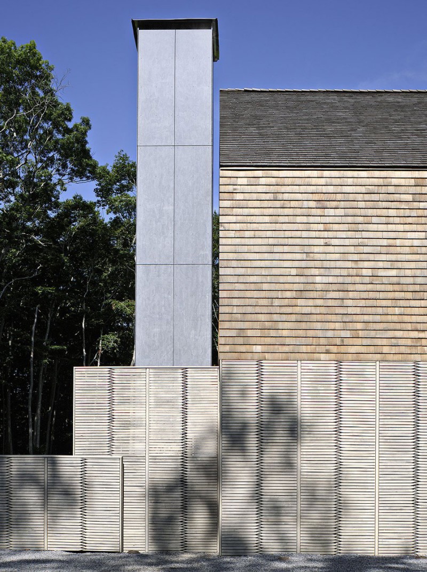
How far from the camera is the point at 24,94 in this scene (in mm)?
18359

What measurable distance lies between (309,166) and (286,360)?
3.44 metres

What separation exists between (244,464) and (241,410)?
829 millimetres

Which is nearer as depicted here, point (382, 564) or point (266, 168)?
point (382, 564)

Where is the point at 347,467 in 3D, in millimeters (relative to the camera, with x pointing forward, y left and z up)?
(8578, -2091, -2831)

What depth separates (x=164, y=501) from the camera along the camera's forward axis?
28.5ft

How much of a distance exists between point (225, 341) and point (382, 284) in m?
2.86

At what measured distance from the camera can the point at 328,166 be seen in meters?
9.75

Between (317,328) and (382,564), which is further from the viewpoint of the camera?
(317,328)

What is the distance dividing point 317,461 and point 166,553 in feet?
8.99

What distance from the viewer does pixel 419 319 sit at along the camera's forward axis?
9.34 m

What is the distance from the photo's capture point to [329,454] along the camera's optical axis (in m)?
8.61

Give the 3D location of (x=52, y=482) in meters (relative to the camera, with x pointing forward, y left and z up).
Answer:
(8.60, 2.52, -3.06)

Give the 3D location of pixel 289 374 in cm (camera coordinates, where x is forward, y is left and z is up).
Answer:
(880, -121, -141)

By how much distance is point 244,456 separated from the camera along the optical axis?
28.3 feet

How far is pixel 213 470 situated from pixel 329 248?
164 inches

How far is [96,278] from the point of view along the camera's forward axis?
877 inches

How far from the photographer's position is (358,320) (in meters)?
9.27

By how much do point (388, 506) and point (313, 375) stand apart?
2265 millimetres

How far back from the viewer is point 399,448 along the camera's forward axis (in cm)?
861
